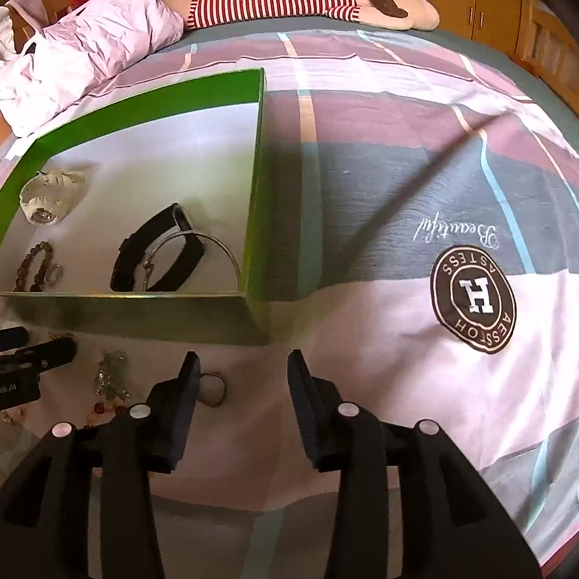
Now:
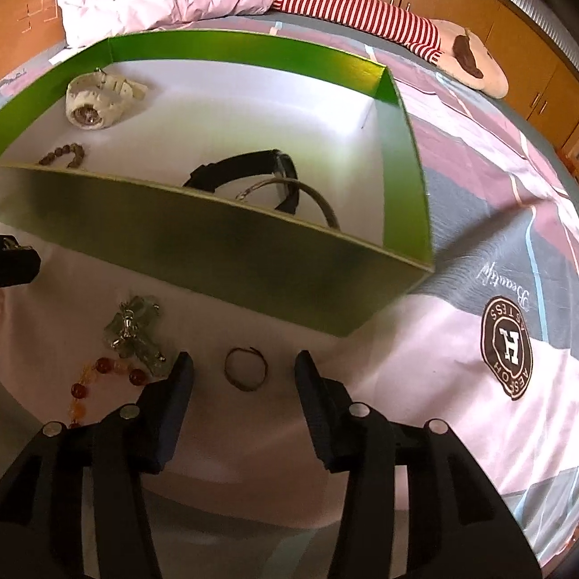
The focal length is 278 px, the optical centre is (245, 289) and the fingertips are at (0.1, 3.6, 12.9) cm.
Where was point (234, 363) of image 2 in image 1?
[202, 386]
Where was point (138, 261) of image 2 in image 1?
[104, 327]
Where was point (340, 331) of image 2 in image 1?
[257, 342]
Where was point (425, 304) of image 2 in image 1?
[346, 290]
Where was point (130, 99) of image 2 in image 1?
[74, 186]
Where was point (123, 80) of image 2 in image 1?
[61, 173]
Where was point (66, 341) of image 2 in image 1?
[72, 397]
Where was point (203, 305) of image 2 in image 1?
[153, 349]
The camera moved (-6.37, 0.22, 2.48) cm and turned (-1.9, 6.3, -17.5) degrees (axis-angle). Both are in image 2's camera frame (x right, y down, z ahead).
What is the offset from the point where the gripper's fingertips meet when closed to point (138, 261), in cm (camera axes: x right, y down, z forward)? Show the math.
Same point in image 1: (104, 327)
Lens distortion: too large to triangulate
Estimated depth ~ 12.7 cm
Right of the camera ~ -5.2 cm
Down from the camera ~ -1.3 cm
Offset = (right, down, depth) - fingertips = (-5.2, -1.3, 12.7) - (0.1, 3.6, 12.9) = (-5.3, -4.9, -0.2) cm
Between the fingers? no
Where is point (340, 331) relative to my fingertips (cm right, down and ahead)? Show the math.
Same point in image 1: (257, 342)
Lens distortion: small
With the camera's turn undone = (257, 342) rotated by (1.9, -6.3, 17.5) degrees = (212, 329)
Disparity in x = 212 - 340 = -128 px
Pixels from centre = 212 - 245 = -33 px
Depth = (focal length * move right - pixels from centre * move ahead) / disparity = (278 * (-6.37) - (-33) * 2.48) / (-128) = (-1770.86 - (-81.84)) / (-128) = -1689.02 / (-128) = 13.2 cm
Right of the camera ~ 4.8 cm
Down from the camera ~ 2.1 cm
Offset = (right, down, depth) - fingertips = (4.8, 2.1, 13.2) - (0.1, 3.6, 12.9) = (4.7, -1.5, 0.3) cm
Between the fingers? maybe
